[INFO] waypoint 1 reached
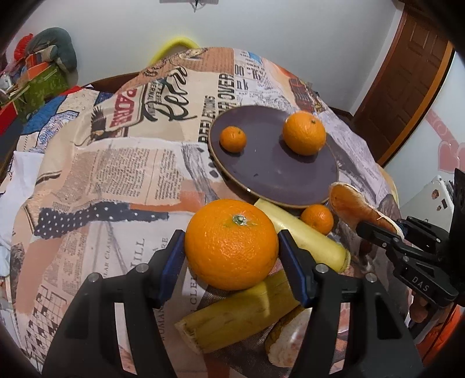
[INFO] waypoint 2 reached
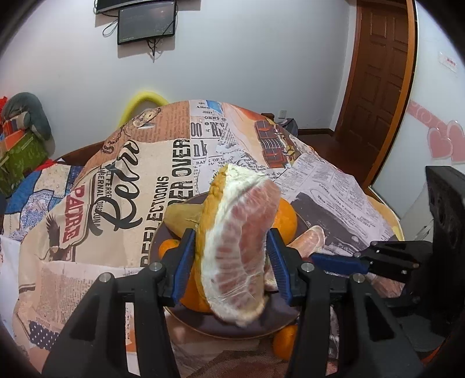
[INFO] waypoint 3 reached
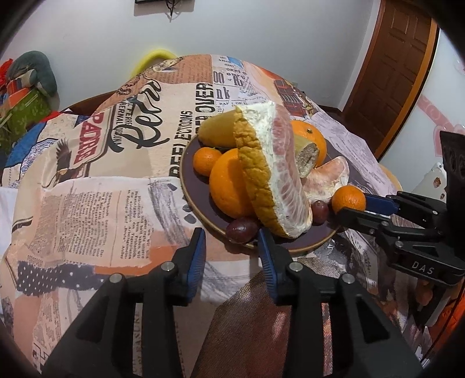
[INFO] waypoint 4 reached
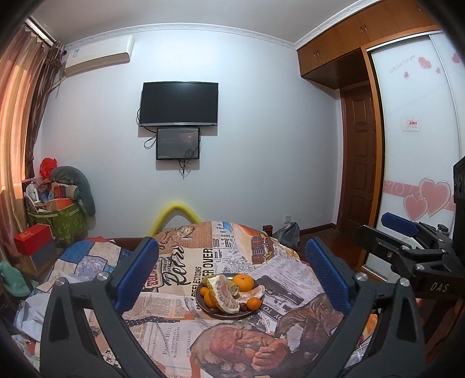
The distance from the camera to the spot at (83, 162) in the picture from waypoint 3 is 7 in.
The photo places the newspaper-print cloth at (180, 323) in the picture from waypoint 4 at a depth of 13 in.
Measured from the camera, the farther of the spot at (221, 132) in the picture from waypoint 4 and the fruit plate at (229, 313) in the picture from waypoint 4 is the spot at (221, 132) in the picture from waypoint 4.
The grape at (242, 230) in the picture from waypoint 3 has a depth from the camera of 5 in.
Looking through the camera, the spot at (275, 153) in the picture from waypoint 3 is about 4 in away.
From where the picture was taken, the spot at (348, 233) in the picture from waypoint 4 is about 79 in away.
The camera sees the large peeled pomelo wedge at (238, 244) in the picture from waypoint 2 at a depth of 4 in.
